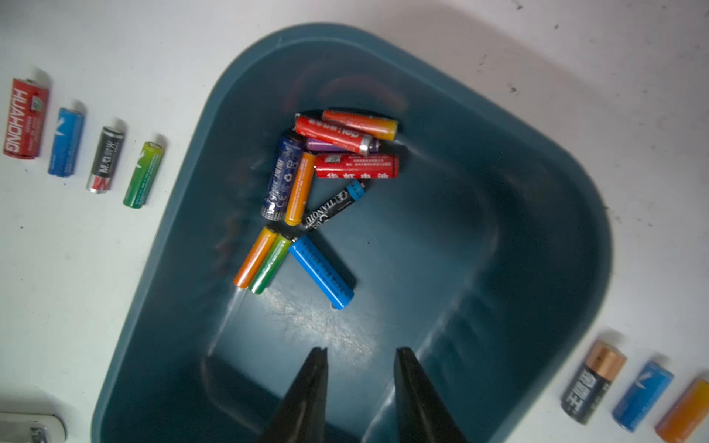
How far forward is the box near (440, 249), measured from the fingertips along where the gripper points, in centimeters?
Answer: about 6.8 centimeters
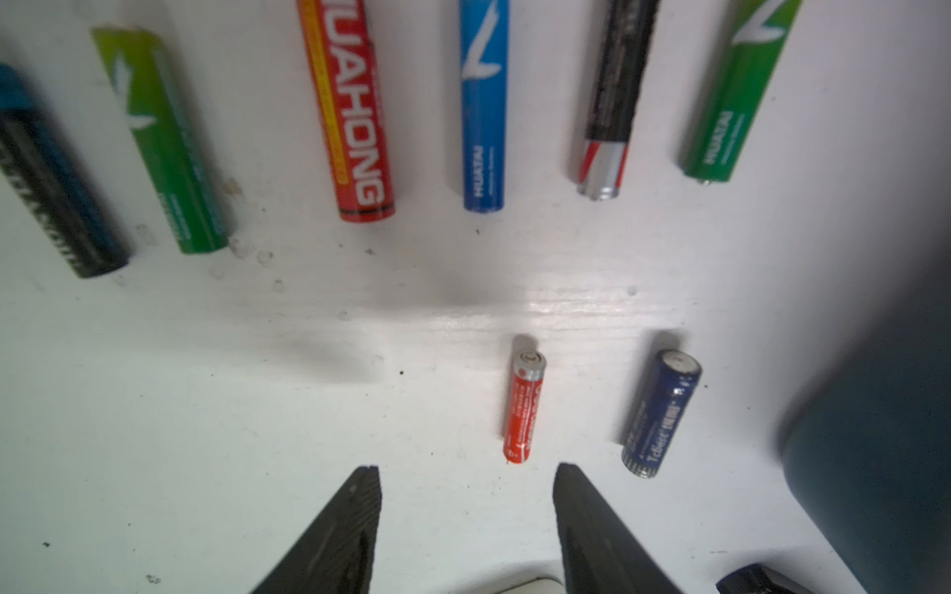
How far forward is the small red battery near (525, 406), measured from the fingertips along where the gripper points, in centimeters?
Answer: about 2.1 centimeters
